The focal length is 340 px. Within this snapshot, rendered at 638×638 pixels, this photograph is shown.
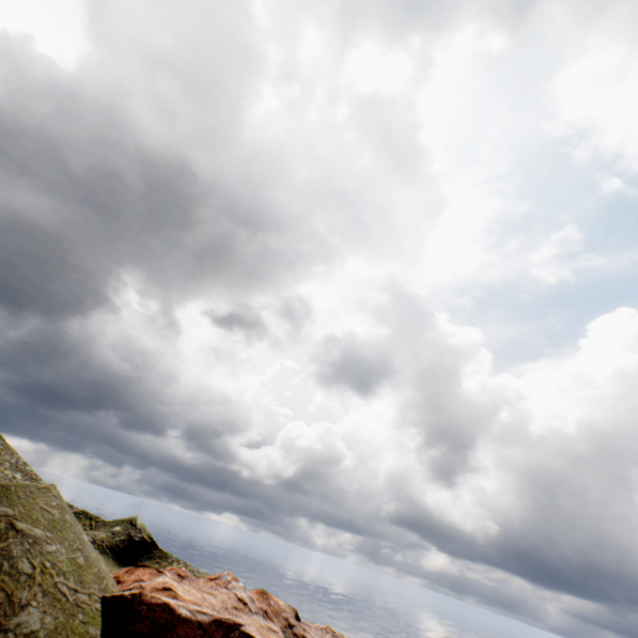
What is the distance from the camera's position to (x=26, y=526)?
21.2m

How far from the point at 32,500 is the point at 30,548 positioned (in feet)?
15.5

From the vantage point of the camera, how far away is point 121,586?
25528mm

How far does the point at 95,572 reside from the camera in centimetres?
2331

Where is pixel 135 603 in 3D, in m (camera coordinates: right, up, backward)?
(-12.22, -18.82, -22.14)

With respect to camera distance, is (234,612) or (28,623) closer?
(28,623)

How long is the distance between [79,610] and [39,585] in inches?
120

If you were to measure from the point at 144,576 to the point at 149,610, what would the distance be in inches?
232

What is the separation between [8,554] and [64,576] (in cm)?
374

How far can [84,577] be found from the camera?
22.0 m

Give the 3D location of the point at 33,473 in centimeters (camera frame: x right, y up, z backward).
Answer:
(-4059, -2197, -4764)

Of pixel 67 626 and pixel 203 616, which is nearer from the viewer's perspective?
pixel 67 626

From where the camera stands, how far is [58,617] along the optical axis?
18577 mm

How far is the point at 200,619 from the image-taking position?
22.5 metres

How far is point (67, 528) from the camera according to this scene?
78.6 feet

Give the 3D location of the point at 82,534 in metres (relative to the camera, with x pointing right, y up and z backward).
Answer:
(-18.15, -16.53, -25.67)

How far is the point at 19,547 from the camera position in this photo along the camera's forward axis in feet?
64.0

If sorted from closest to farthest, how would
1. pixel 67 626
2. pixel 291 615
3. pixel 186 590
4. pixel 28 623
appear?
pixel 28 623 < pixel 67 626 < pixel 186 590 < pixel 291 615

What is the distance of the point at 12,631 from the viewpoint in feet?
54.1

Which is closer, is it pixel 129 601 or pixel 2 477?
pixel 129 601

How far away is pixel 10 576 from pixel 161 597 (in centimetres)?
916

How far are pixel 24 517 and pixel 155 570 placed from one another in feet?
38.1

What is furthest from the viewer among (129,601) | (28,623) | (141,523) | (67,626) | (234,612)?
(141,523)
